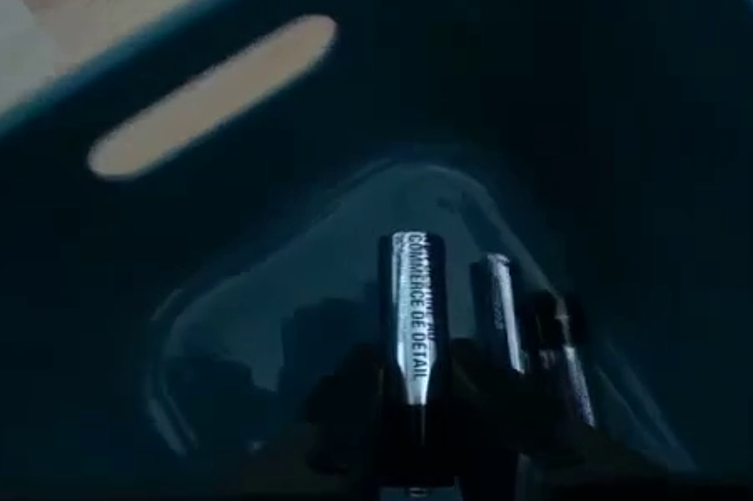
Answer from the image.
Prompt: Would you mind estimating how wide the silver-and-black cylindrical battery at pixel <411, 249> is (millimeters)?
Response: I'd estimate 11 mm.

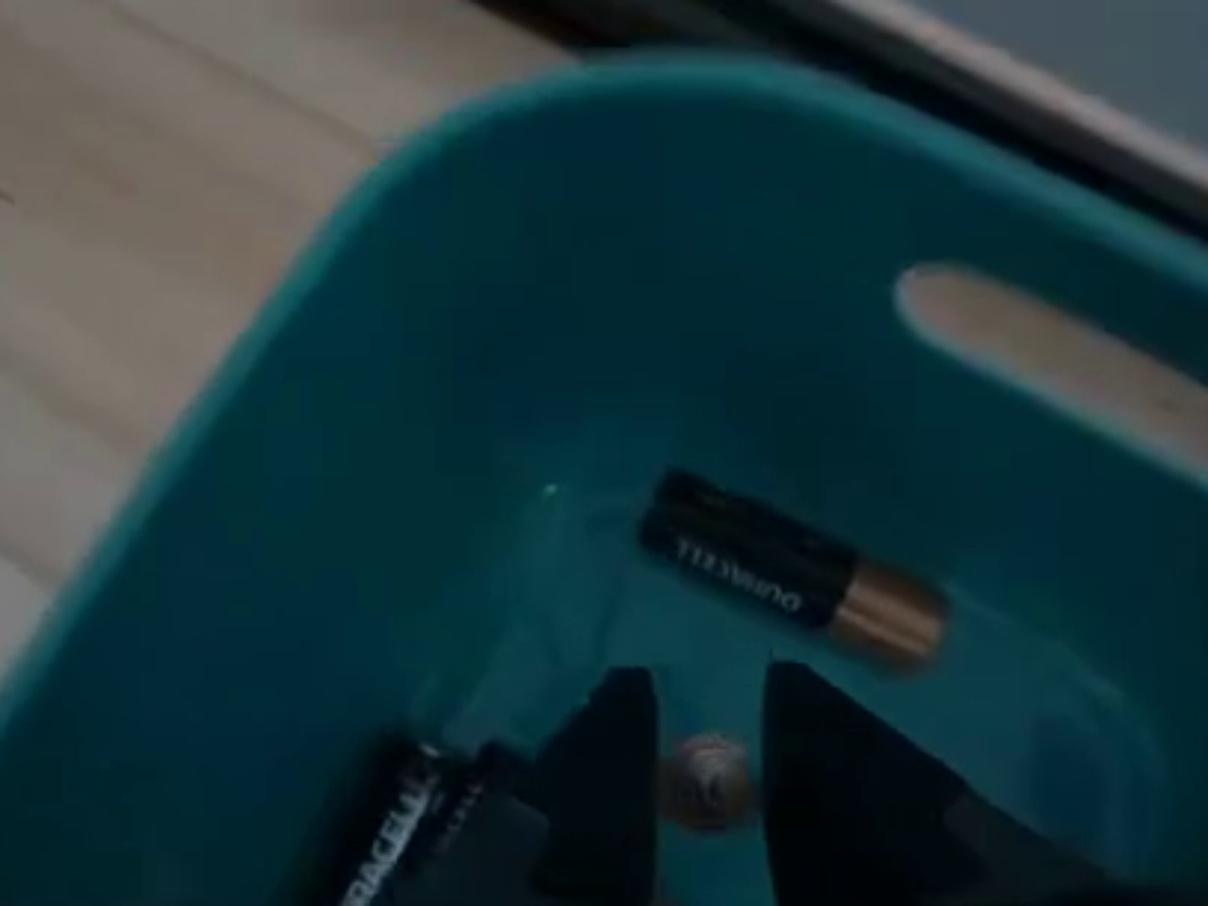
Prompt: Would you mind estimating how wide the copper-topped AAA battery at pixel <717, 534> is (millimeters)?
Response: I'd estimate 14 mm.

